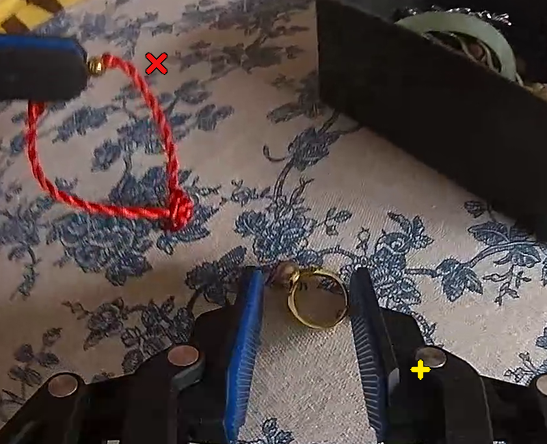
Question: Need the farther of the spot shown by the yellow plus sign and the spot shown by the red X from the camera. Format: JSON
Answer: {"result": "spot shown by the red X"}

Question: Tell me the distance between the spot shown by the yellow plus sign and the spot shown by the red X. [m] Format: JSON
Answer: {"result_m": 0.211}

